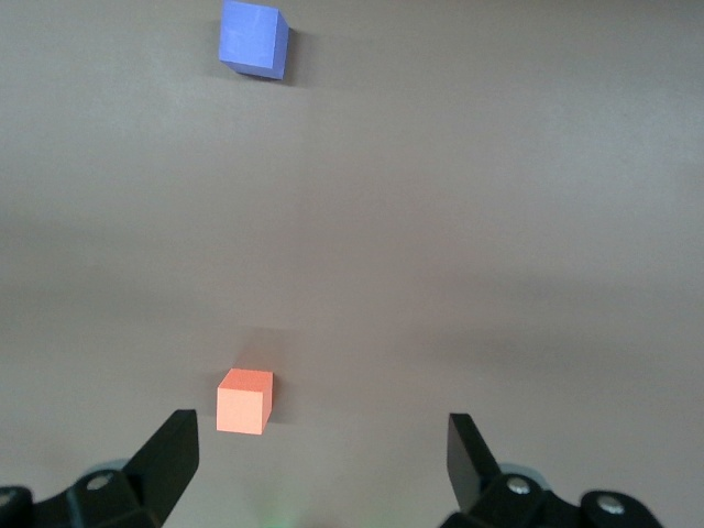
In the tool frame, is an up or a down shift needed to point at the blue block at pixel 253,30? In the gripper's frame, the vertical direction toward the blue block at pixel 253,30 is up.
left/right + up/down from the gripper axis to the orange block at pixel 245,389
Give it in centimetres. Move 12.7 cm to the left and 14.5 cm down.
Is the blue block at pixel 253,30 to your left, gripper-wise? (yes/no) yes
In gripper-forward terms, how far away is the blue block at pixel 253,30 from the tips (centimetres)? About 31.8 cm, forward only.
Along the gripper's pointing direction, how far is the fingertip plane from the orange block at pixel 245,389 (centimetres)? 37.3 cm or so.
